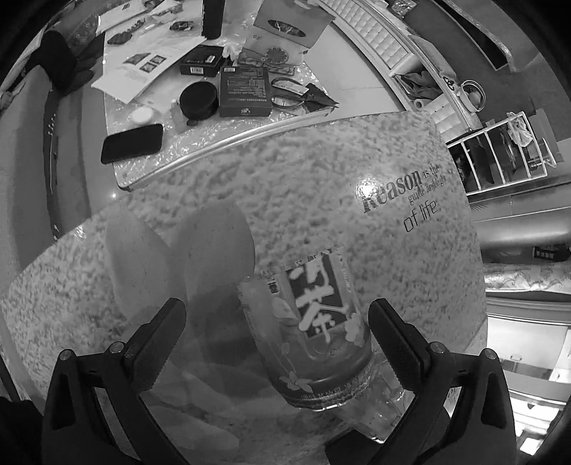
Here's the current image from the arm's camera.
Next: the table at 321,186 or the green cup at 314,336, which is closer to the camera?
the green cup
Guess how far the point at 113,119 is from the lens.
36.6 cm
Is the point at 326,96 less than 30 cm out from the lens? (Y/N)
N
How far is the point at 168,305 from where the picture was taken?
9.7 cm
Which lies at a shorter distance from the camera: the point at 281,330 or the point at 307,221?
the point at 281,330
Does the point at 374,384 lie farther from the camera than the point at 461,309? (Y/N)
N
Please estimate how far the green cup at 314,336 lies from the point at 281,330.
1.4 cm
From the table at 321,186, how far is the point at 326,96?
48.5 cm
